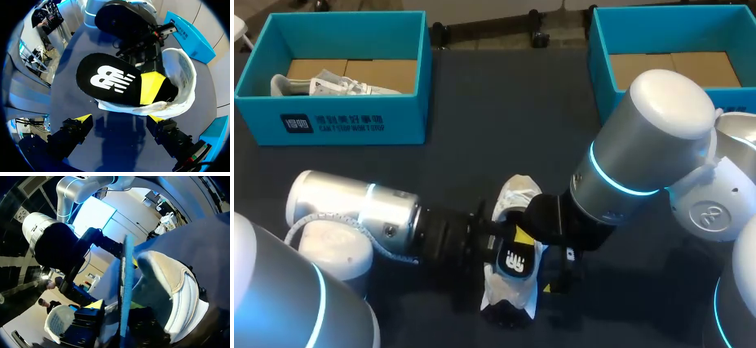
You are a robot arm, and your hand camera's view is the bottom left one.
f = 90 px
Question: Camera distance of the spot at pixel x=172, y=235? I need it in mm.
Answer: Its depth is about 244 millimeters.

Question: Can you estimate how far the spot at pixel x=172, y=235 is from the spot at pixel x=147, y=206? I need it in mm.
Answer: approx 2676 millimeters

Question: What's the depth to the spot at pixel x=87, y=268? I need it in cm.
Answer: 210.3 centimeters.

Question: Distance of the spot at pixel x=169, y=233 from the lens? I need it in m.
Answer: 0.268 meters or so.

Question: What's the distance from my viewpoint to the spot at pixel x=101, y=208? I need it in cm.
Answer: It's about 134.5 centimeters away.

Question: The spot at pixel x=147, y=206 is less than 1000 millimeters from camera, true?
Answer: no

